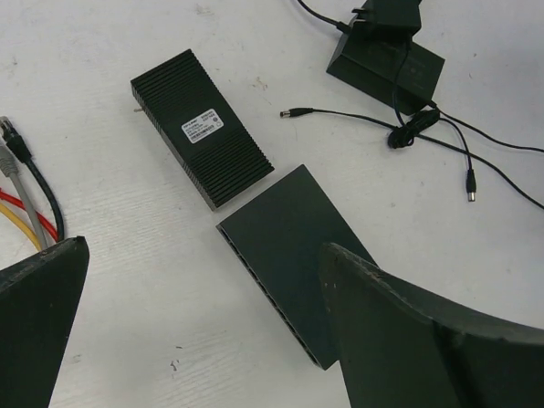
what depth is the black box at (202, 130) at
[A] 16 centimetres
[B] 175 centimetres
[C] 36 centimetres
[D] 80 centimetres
C
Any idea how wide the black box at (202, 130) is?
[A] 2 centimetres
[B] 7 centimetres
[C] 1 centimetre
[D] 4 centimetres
B
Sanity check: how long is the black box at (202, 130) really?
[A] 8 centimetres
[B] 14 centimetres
B
